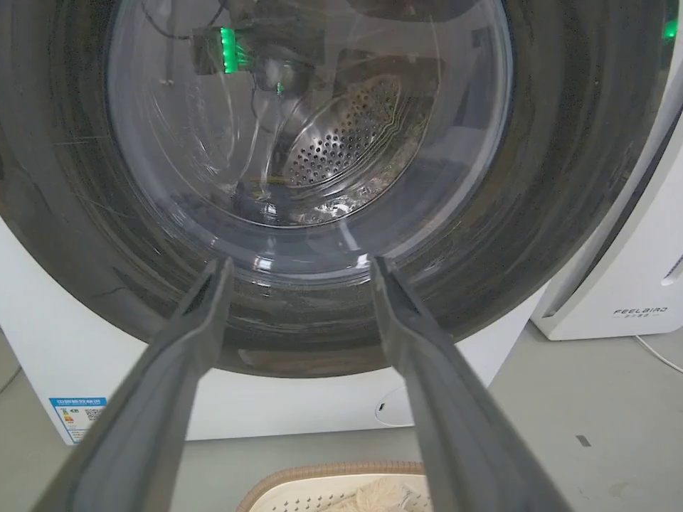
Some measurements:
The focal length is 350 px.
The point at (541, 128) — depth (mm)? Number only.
293
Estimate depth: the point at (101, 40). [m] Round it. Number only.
0.22
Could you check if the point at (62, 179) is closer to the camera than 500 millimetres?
yes
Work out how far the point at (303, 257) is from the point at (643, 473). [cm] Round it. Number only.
68
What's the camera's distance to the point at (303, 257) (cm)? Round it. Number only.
37
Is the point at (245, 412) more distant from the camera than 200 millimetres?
yes
